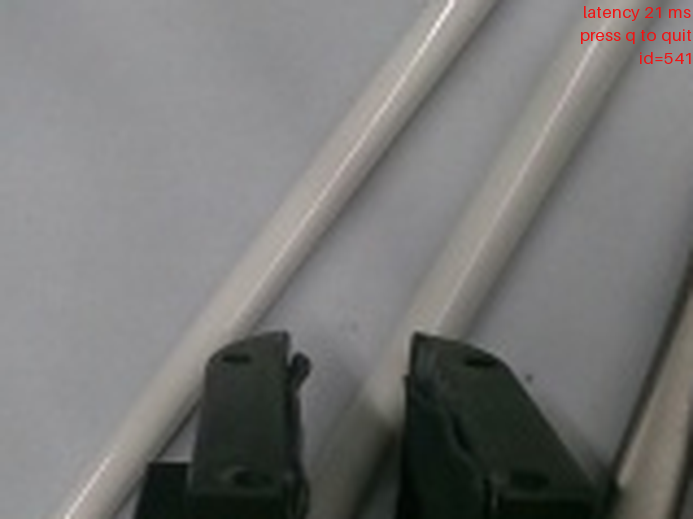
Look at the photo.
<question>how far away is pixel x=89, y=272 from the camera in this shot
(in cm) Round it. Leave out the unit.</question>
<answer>12</answer>
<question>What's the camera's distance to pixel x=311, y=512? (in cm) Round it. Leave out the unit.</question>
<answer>11</answer>
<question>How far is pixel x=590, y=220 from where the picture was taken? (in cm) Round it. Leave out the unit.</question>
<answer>12</answer>
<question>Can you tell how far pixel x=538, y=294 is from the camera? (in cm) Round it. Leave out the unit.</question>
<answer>12</answer>
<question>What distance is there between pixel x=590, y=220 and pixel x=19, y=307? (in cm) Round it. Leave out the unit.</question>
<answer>7</answer>
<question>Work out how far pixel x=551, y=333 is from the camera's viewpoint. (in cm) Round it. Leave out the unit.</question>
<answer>12</answer>
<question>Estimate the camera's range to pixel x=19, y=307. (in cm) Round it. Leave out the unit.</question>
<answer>12</answer>
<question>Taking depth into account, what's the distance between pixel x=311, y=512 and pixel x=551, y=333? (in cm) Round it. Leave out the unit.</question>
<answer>4</answer>
